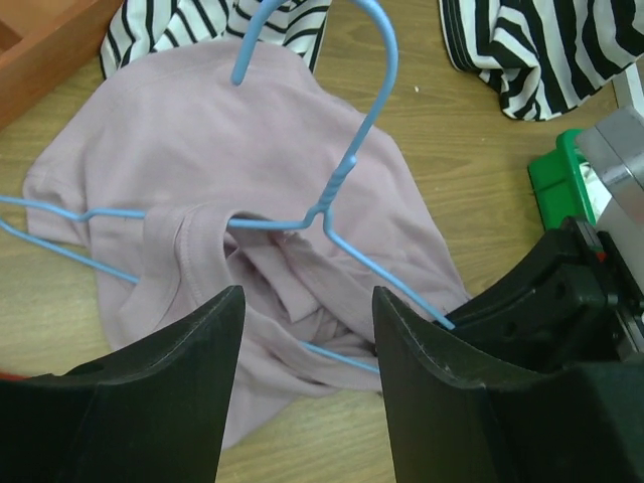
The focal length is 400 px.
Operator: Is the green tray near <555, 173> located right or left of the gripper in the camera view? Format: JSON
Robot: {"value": "right"}
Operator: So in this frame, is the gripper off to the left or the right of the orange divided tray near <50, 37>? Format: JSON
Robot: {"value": "right"}
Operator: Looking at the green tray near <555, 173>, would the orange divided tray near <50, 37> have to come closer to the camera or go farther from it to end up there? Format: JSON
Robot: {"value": "farther"}
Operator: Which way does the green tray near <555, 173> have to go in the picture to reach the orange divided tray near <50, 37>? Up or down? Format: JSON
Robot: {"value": "up"}
